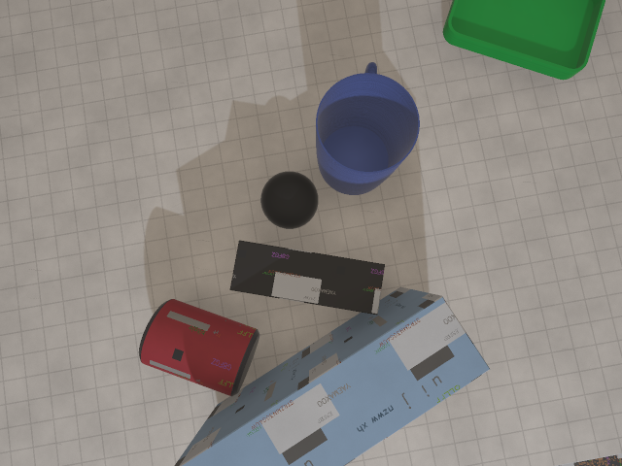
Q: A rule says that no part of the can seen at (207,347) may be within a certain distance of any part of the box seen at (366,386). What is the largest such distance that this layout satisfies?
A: 0.005 m
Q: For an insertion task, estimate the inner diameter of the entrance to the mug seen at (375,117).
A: 0.094 m
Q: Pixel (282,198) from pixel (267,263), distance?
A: 0.076 m
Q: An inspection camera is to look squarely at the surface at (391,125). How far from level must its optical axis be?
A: 2°
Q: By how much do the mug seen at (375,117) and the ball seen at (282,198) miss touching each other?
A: 0.016 m
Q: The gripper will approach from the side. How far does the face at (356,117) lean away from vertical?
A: 3°
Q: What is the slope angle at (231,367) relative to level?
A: 1°
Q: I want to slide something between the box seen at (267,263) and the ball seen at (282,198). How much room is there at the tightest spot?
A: 0.024 m
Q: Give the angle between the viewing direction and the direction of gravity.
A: 5°
